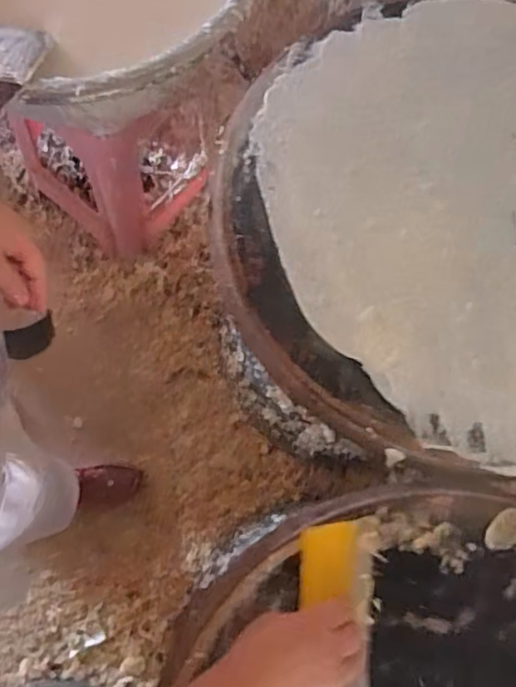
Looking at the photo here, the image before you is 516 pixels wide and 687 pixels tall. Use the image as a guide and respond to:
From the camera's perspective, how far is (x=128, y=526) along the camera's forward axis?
1.250 metres

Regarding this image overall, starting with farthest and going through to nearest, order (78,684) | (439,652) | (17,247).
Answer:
(78,684) → (439,652) → (17,247)

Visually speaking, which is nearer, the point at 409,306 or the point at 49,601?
the point at 409,306

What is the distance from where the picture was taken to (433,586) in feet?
1.991

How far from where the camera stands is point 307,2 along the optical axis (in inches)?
52.37

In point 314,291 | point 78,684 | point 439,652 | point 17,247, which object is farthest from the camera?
point 78,684

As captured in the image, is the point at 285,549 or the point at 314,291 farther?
the point at 314,291

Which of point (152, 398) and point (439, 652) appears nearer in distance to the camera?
point (439, 652)

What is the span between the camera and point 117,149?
109.1 cm

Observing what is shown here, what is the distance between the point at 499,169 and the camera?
71.3cm

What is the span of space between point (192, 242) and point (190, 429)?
1.431 feet

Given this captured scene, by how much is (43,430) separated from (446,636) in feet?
3.025

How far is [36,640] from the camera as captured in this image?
3.855ft

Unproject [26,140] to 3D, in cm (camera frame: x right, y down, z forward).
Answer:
(-55.8, -48.2, 136.1)

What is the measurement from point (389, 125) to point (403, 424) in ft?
1.174

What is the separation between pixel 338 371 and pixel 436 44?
17.19 inches

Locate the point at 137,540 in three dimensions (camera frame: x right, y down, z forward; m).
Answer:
(-0.261, 0.413, 1.248)

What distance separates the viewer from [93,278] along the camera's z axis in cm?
139.0

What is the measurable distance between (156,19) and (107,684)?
1.213 metres

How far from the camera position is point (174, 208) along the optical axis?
134.6 cm

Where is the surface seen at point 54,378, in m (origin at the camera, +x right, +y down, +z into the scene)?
(-0.460, 0.078, 1.295)

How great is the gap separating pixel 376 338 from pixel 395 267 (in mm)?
84

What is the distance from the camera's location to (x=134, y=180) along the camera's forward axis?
1128 millimetres
